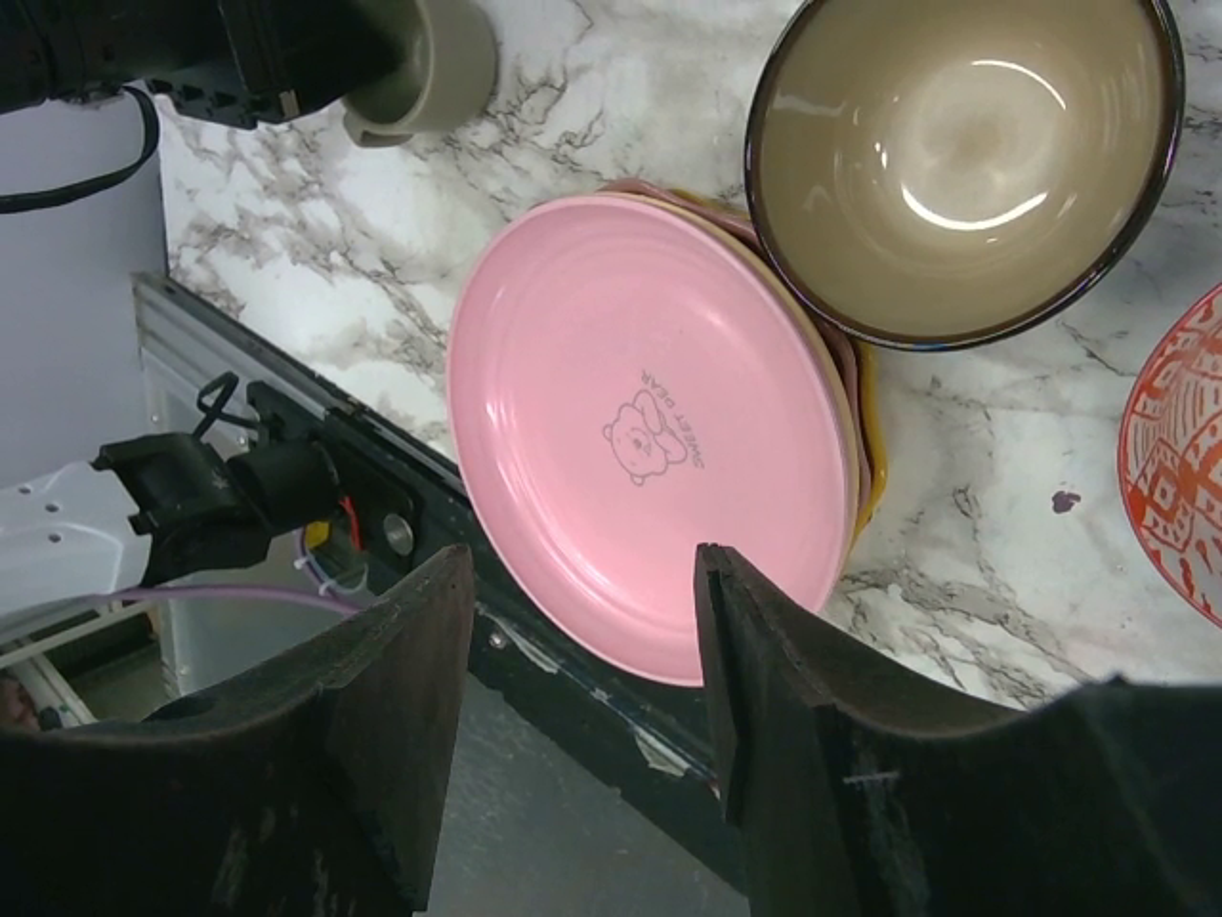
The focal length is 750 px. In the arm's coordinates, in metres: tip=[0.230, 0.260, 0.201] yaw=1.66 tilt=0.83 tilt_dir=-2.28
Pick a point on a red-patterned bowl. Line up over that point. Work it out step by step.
Red-patterned bowl: at (1169, 459)
Spot straight below the gripper: (827, 429)
Offset right in the image ≈ 0.090 m
Offset up in the image ≈ -0.002 m
Image right, in the arm's axes = (cos(yaw), sin(yaw)) = (cos(1.66), sin(1.66)) = (-0.089, 0.996)
Image up, in the arm's axes = (-sin(yaw), cos(yaw)) = (-0.996, -0.089)
Move = offset right × image right + offset up × image up = 0.090 × (-0.089, 0.996) + (-0.002) × (-0.996, -0.089) = (-0.006, 0.090) m
New position = tip + move = (0.230, 0.260) + (-0.006, 0.090) = (0.224, 0.350) m
Length of the move = √((-0.006)² + 0.090²) = 0.090 m
Lined up to begin with (within 0.02 m)? 0.090 ≥ 0.02, so no
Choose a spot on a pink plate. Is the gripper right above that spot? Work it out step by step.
Pink plate: at (642, 409)
Spot straight below the gripper: (827, 429)
Offset right in the image ≈ -0.087 m
Offset up in the image ≈ -0.009 m, after correcting for the viewing angle (in raw pixels, the point is above the landing spot)
Image right, in the arm's axes = (cos(yaw), sin(yaw)) = (cos(1.66), sin(1.66)) = (-0.089, 0.996)
Image up, in the arm's axes = (-sin(yaw), cos(yaw)) = (-0.996, -0.089)
Move = offset right × image right + offset up × image up = -0.087 × (-0.089, 0.996) + (-0.009) × (-0.996, -0.089) = (0.017, -0.086) m
New position = tip + move = (0.230, 0.260) + (0.017, -0.086) = (0.247, 0.174) m
Length of the move = √(0.017² + (-0.086)²) = 0.088 m
Lined up (within 0.02 m)? 0.088 ≥ 0.02, so no
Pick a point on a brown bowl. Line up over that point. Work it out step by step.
Brown bowl: at (961, 157)
Spot straight below the gripper: (827, 429)
Offset right in the image ≈ 0.019 m
Offset up in the image ≈ 0.084 m
Image right, in the arm's axes = (cos(yaw), sin(yaw)) = (cos(1.66), sin(1.66)) = (-0.089, 0.996)
Image up, in the arm's axes = (-sin(yaw), cos(yaw)) = (-0.996, -0.089)
Move = offset right × image right + offset up × image up = 0.019 × (-0.089, 0.996) + 0.084 × (-0.996, -0.089) = (-0.085, 0.011) m
New position = tip + move = (0.230, 0.260) + (-0.085, 0.011) = (0.145, 0.271) m
Length of the move = √((-0.085)² + 0.011²) = 0.086 m
Lined up to begin with (within 0.02 m)? 0.086 ≥ 0.02, so no
